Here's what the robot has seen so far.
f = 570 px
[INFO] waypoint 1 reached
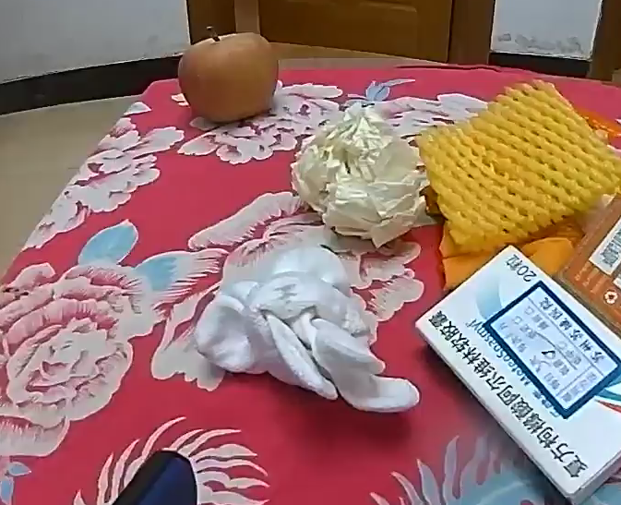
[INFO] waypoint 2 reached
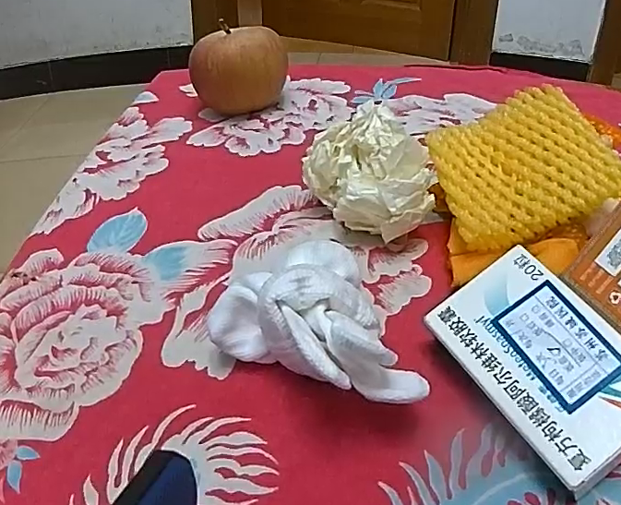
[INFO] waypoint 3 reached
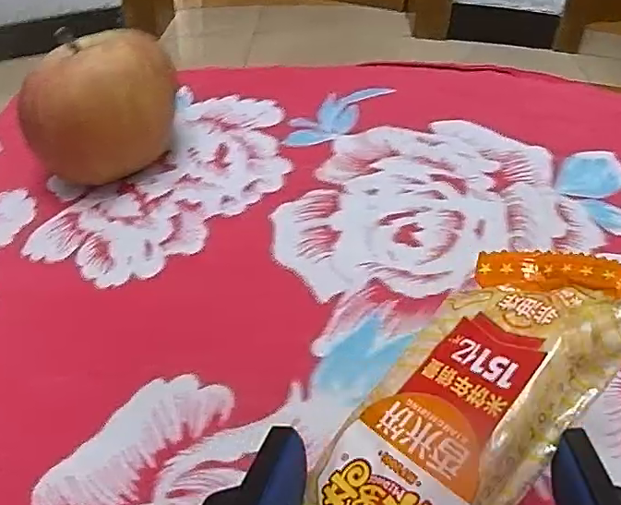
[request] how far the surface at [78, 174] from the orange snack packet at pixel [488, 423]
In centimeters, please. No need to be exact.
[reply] Around 19cm, point to point.
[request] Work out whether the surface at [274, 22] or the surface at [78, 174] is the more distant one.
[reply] I think the surface at [274, 22].
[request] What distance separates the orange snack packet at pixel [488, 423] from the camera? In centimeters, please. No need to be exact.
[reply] Close to 10cm.
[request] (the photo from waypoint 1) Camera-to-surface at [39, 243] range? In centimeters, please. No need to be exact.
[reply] The camera is 30cm from the surface at [39, 243].
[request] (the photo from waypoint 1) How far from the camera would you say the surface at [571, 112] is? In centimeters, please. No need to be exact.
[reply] Close to 25cm.
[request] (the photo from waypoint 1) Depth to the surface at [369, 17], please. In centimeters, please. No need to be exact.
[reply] Depth: 199cm.
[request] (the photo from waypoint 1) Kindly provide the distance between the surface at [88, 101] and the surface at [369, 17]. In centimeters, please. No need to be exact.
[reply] approx 108cm
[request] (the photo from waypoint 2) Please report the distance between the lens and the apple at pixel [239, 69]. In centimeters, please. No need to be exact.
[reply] About 37cm from the camera.
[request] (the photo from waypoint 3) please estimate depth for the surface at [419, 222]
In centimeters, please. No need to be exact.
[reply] The surface at [419, 222] sits about 22cm away.
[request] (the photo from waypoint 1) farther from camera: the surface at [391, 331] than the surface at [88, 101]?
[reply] No
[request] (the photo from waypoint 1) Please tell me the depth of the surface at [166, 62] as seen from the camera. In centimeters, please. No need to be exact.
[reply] Roughly 185cm.
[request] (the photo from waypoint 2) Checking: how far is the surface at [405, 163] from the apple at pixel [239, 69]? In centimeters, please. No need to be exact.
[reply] The distance is about 17cm.
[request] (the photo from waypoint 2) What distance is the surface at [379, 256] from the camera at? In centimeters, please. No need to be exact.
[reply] Looks like 27cm.
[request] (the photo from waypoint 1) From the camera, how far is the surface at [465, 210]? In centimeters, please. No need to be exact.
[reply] It's 24cm away.
